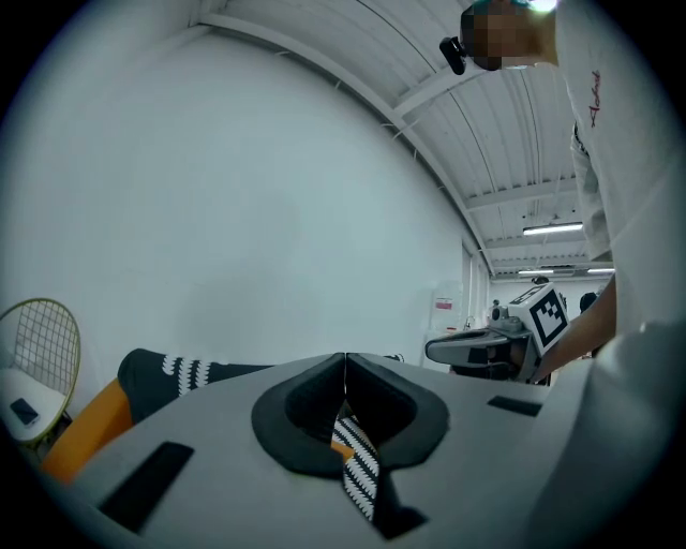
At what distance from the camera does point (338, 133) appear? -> 36.1 in
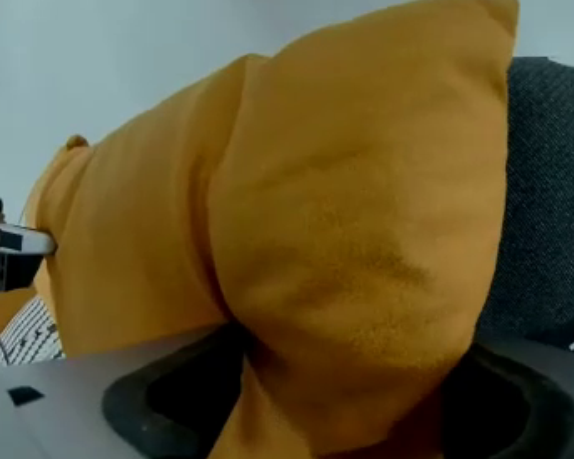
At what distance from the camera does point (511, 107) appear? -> 4.5 in
